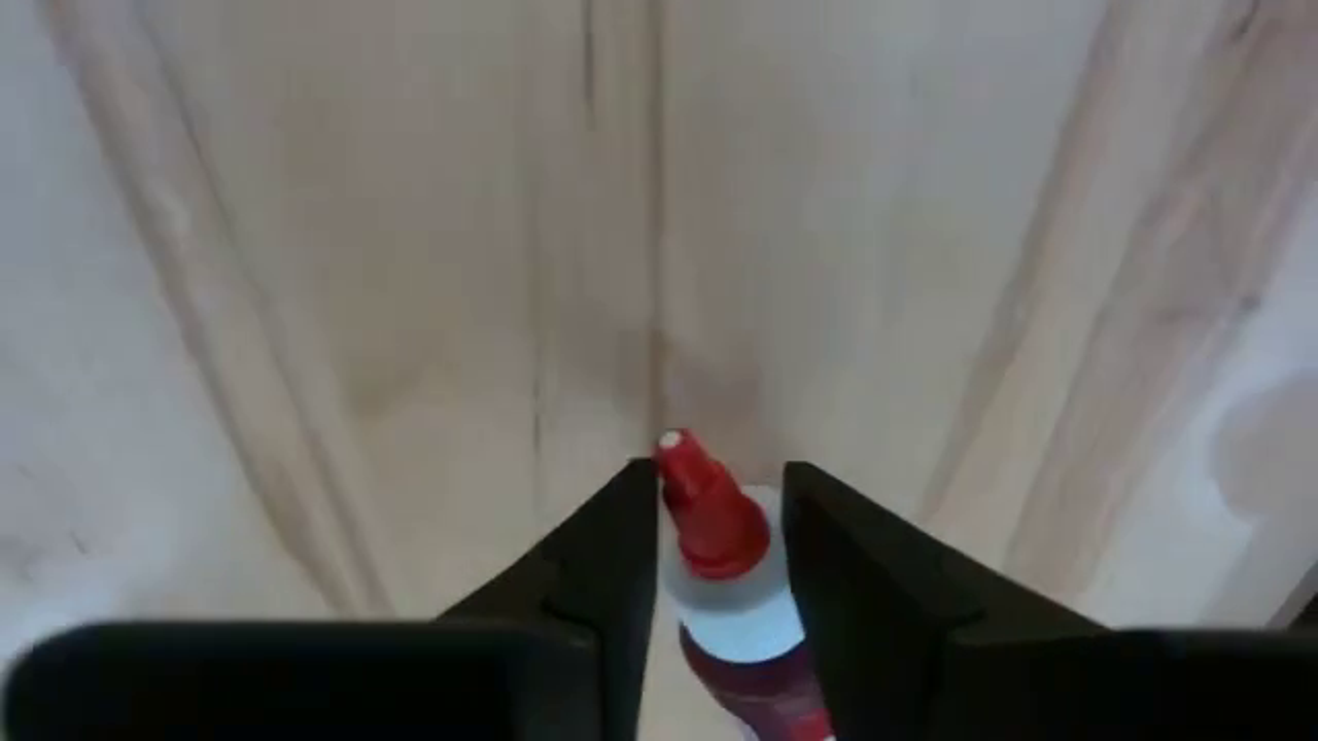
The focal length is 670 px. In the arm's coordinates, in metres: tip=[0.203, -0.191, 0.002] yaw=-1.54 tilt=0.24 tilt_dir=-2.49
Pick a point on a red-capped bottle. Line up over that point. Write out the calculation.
Red-capped bottle: pixel (721, 567)
Where the gripper would land: (725, 488)
Gap right in the image ≈ -0.002 m
Gap up in the image ≈ -0.007 m
Image right, in the arm's axes = (cos(yaw), sin(yaw)) = (cos(-1.54), sin(-1.54)) = (0.031, -1.000)
Image up, in the arm's axes = (-sin(yaw), cos(yaw)) = (1.000, 0.031)
Move = gap right × image right + gap up × image up = -0.002 × (0.031, -1.000) + (-0.007) × (1.000, 0.031) = (-0.007, 0.002) m
Target = tip + move = (0.203, -0.191) + (-0.007, 0.002) = (0.196, -0.189) m
Length of the move = √((-0.007)² + 0.002²) = 0.007 m
Lined up before moving (within 0.02 m)? 0.007 < 0.02, so yes
